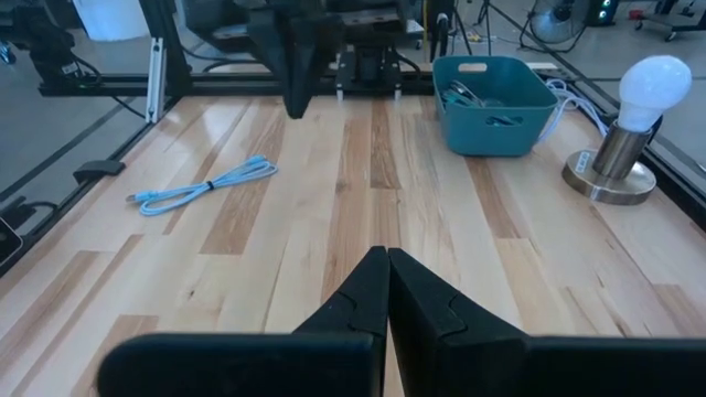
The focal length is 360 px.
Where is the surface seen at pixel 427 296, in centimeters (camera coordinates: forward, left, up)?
(7.3, -1.5, -1.9)

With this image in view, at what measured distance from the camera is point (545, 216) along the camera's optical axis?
40.6 centimetres

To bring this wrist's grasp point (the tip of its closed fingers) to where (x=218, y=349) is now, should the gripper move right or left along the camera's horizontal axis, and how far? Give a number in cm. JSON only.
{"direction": "left", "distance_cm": 2.4}

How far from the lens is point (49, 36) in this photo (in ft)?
2.10

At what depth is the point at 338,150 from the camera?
525 millimetres

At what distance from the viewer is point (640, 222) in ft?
1.30

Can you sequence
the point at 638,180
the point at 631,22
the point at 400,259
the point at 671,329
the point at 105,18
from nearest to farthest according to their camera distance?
the point at 400,259
the point at 671,329
the point at 638,180
the point at 105,18
the point at 631,22

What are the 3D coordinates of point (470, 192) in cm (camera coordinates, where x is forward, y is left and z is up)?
(44.2, -14.3, 1.1)

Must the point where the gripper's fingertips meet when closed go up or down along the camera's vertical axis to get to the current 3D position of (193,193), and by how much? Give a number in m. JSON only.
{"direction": "up", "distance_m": 0.028}

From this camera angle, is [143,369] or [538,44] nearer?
[143,369]

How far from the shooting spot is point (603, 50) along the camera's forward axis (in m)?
3.47

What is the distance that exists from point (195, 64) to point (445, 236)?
611 millimetres

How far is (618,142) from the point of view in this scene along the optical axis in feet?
1.35

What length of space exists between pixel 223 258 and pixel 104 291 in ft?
0.36

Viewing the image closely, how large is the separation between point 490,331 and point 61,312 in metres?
0.40

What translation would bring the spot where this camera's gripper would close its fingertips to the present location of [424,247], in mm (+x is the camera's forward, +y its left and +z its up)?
(264, -62, -30)

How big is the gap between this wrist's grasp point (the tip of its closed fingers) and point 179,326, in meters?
0.27

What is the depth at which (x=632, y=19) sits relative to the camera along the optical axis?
405.8 cm

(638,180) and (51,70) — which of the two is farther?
(51,70)

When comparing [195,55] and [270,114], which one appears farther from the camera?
[195,55]

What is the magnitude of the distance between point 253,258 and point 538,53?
386.7 cm

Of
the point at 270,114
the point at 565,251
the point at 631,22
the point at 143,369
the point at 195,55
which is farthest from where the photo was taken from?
the point at 631,22

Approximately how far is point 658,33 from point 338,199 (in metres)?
4.91

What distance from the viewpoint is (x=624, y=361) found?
0.04 meters

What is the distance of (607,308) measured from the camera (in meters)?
0.31

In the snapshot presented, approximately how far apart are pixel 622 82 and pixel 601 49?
4.02 meters

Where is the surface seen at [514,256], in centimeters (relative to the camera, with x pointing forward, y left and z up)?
(36.1, -16.2, -5.6)
